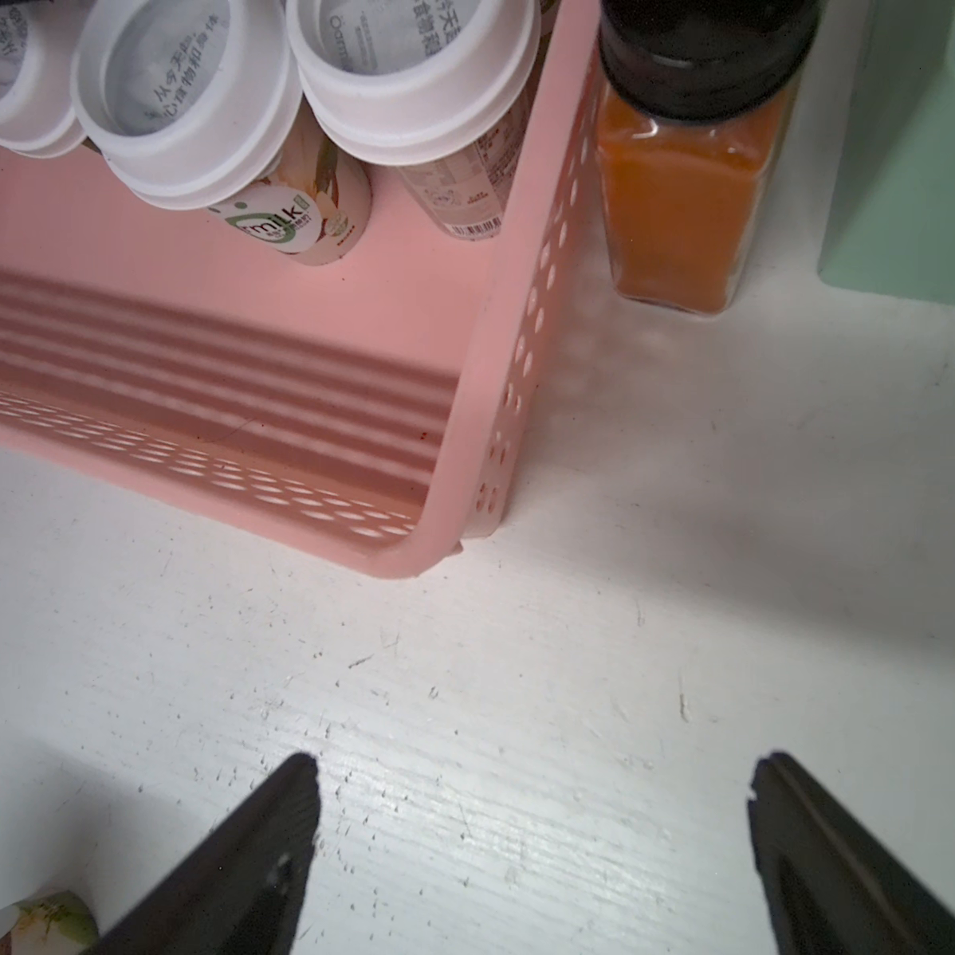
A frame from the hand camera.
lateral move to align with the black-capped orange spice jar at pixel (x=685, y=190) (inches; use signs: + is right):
1.4
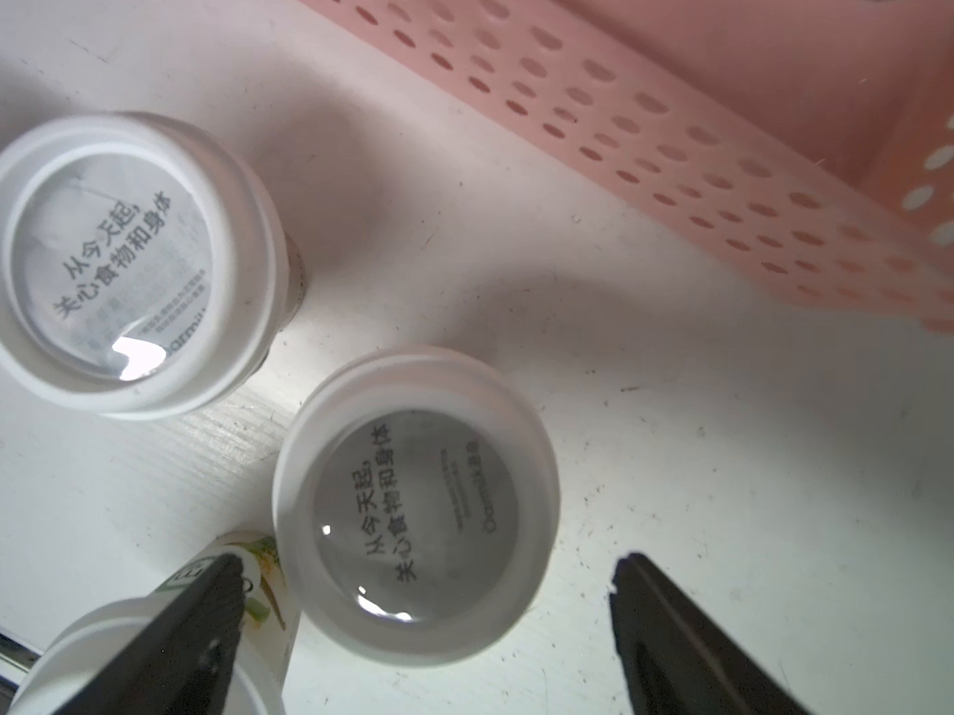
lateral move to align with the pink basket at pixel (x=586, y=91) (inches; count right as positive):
1.6
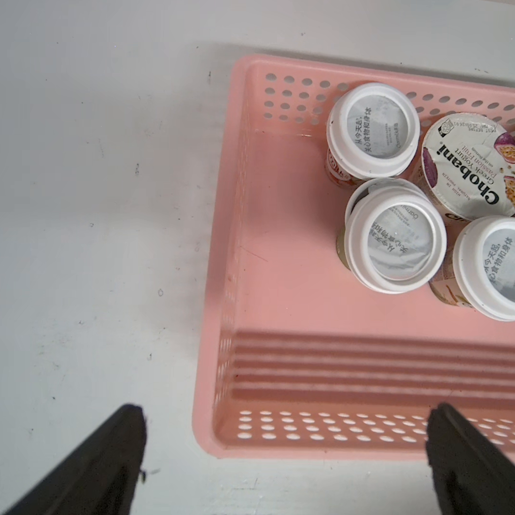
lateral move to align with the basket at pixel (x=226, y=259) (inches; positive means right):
-1.5
